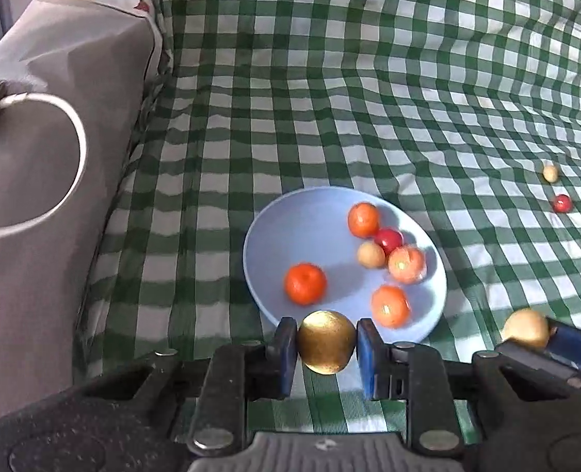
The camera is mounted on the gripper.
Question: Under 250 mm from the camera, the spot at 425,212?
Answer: no

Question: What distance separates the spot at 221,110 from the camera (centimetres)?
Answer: It's about 50.7 cm away.

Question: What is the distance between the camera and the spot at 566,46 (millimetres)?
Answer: It's roughly 576 mm from the lens.

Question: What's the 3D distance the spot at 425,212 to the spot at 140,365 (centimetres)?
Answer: 40.7 cm

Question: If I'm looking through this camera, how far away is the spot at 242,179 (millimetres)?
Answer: The spot at 242,179 sits about 427 mm away.

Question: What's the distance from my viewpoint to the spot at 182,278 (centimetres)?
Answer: Around 33.3 cm.

